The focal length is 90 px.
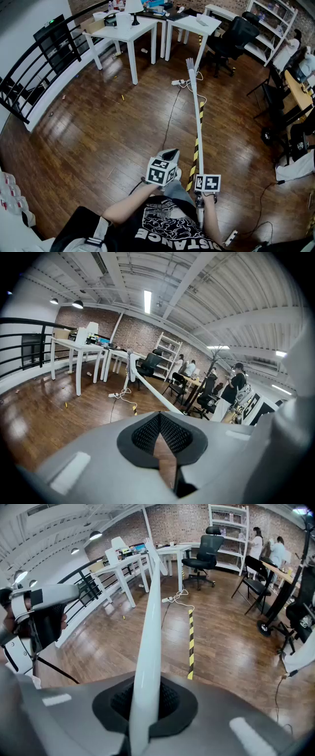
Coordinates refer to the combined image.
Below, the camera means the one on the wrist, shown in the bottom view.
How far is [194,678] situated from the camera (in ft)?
2.367

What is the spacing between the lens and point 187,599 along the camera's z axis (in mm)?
1398

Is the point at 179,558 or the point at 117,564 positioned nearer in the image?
the point at 117,564

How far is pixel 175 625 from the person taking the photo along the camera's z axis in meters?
1.113

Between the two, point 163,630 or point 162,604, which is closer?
point 163,630

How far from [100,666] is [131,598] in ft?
3.703

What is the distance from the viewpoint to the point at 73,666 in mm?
920

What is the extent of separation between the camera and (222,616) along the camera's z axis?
1072mm

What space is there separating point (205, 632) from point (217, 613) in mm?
415

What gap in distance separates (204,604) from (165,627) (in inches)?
29.67

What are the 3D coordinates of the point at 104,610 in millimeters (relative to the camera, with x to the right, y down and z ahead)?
(-1137, -422, 1634)

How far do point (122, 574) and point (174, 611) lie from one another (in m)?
0.934

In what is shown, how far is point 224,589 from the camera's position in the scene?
1432 millimetres

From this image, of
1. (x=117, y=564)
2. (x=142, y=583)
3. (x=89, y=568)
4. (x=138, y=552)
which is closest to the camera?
(x=117, y=564)

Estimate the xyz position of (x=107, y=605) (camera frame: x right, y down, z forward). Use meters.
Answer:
(-1.131, -0.550, 1.727)

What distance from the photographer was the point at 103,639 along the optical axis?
1156mm

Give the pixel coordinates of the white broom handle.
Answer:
(151,627)

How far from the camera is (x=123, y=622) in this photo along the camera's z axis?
4.289 ft
